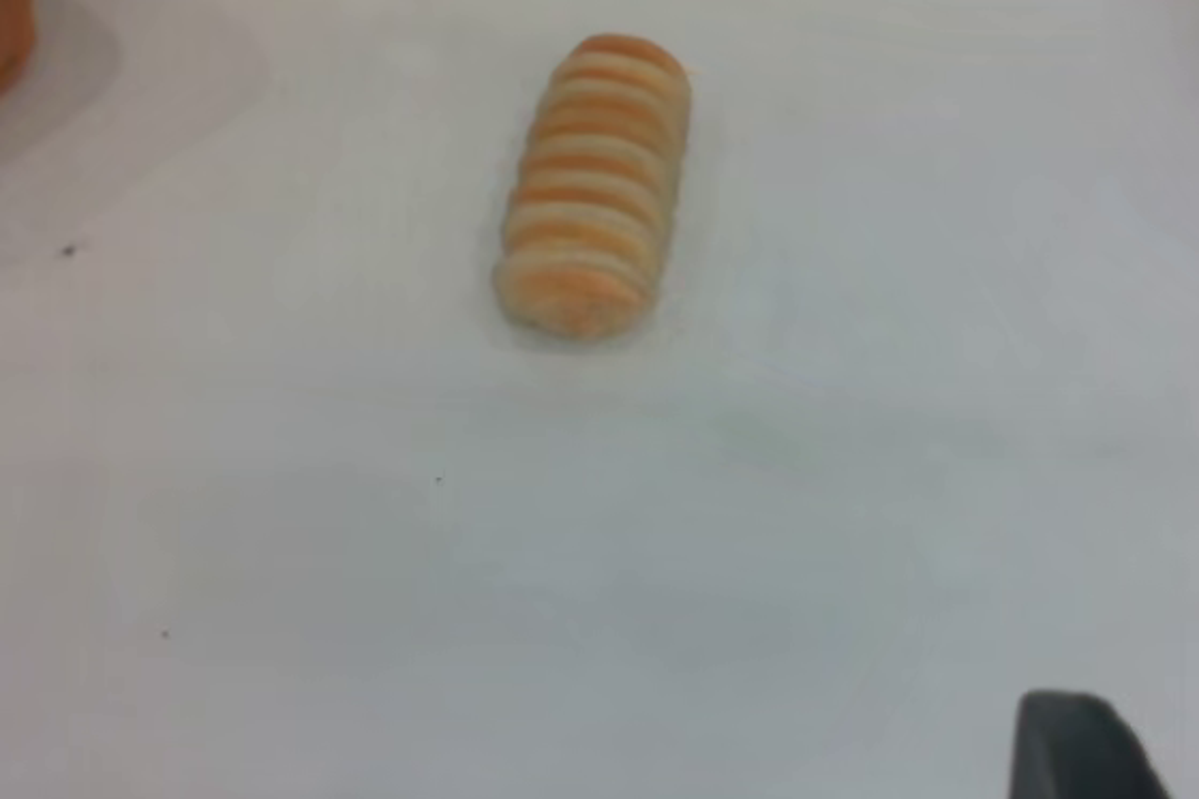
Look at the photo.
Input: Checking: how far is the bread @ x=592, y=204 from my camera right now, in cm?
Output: 48.7 cm
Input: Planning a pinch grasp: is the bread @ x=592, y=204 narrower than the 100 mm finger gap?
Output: Yes
